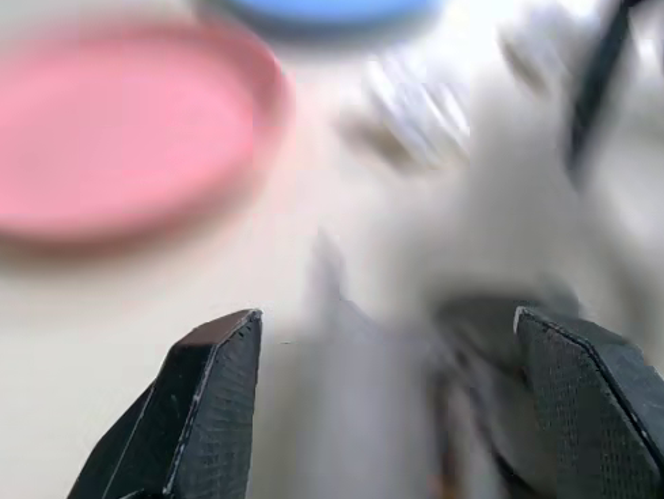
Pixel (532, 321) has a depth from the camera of 0.099m.
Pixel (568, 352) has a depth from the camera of 0.081m.
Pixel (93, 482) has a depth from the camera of 0.061m.
